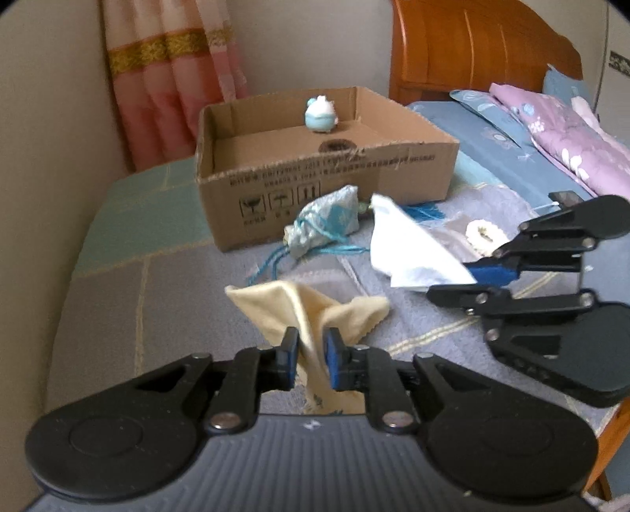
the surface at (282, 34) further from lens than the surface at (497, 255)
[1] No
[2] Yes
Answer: 2
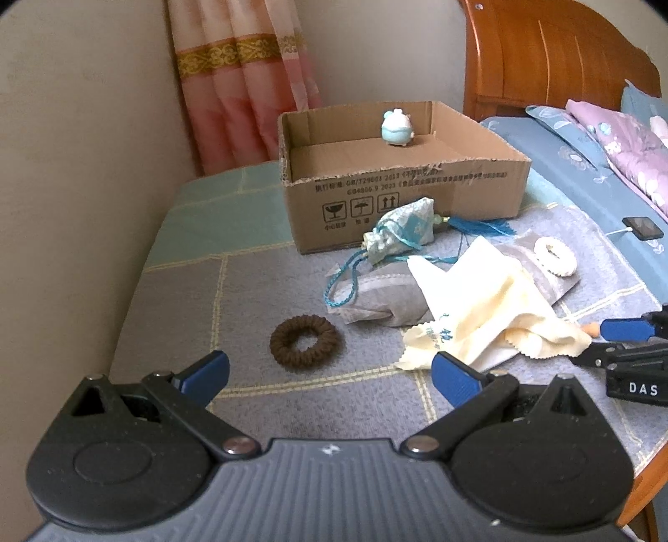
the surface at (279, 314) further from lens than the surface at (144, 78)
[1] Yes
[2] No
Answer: 2
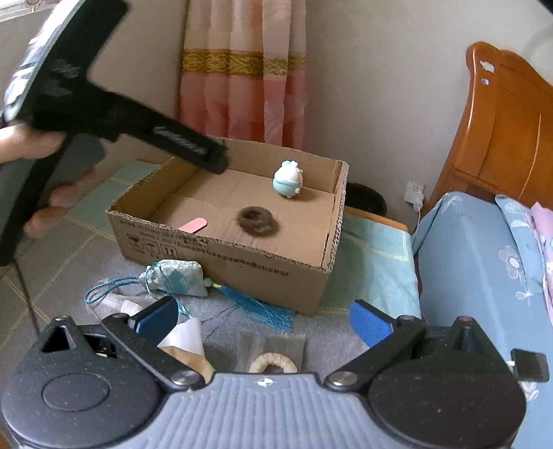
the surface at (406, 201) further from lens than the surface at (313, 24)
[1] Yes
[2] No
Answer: 1
